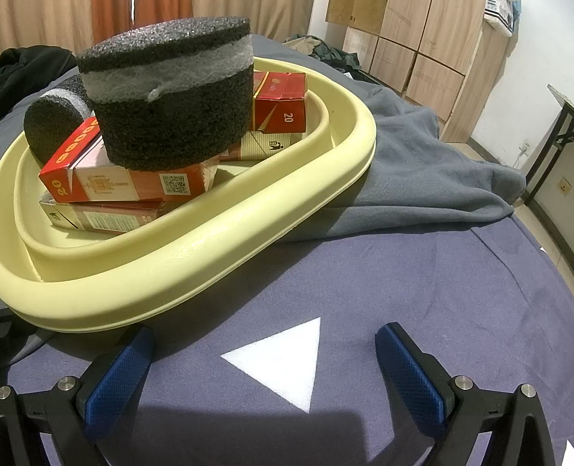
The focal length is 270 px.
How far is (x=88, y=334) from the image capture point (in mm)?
103

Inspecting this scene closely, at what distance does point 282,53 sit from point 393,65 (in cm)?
166.4

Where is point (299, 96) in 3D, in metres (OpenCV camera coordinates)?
(0.008, -0.072, 0.135)

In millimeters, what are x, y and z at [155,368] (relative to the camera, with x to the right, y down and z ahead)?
(-58, 60, 102)

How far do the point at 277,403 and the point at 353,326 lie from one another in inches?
2.14

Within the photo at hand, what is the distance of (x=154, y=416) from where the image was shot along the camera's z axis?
0.289ft

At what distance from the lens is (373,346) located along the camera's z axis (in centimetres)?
12.7

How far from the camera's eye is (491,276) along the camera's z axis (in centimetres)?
16.9

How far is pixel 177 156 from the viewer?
0.305 ft

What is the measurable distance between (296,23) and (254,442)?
2.580m

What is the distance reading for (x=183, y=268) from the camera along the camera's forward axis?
0.274 feet

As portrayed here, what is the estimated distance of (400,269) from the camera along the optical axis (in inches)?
6.36

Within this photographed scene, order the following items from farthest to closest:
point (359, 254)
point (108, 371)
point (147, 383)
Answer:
point (359, 254) → point (147, 383) → point (108, 371)

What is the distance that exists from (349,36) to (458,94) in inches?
41.96

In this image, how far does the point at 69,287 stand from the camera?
7.1 centimetres

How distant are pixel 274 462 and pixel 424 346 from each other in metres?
0.097

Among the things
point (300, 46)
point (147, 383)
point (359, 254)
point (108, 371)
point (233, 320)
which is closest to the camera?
point (108, 371)

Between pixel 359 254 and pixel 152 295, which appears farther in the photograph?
pixel 359 254

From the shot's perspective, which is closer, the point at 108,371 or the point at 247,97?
the point at 108,371

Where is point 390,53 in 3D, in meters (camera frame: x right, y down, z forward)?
(0.757, -1.284, 1.578)

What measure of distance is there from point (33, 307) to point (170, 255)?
60 mm

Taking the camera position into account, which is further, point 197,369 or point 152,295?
point 197,369

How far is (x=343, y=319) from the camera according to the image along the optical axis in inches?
5.30
